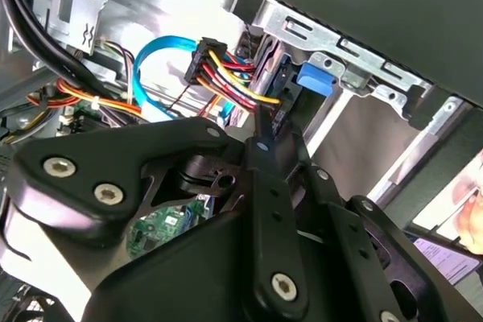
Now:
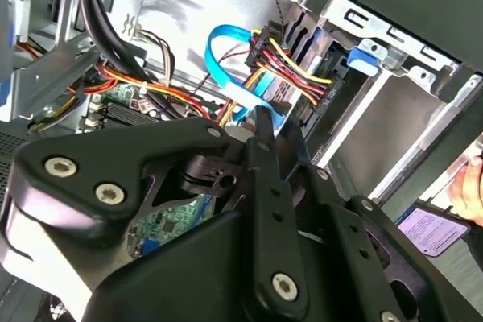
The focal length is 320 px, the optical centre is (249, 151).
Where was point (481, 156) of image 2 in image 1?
out of view
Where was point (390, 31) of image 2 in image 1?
[340, 43]
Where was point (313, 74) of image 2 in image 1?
[261, 93]
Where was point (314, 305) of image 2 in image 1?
on the gripper
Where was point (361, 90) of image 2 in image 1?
[320, 112]
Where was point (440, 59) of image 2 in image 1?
[407, 78]
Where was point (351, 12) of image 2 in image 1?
[290, 21]
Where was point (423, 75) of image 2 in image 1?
[392, 95]
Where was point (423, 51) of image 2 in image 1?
[384, 67]
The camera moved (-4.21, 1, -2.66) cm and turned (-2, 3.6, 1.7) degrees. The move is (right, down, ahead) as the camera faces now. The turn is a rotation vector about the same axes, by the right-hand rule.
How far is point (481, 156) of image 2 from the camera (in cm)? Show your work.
Same point in image 1: out of view, so can't triangulate
Depth ≈ 39.2 cm
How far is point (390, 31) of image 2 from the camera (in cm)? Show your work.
Same point in image 1: (340, 43)
Lens distortion: small
Corrected for the turn = (340, 43) rotated by (2, -3.6, -1.7) degrees = (316, 30)
Parallax in x = 316 − 390 = -74 px
Pixels from centre = 316 − 249 = 67 px
Depth = (focal length × move right − pixels from centre × move ahead) ÷ parallax = (320 × (-4.21) − 67 × (-2.66)) ÷ (-74) = (-1347.2 − (-178.22)) ÷ (-74) = -1168.98 ÷ (-74) = 15.8 cm
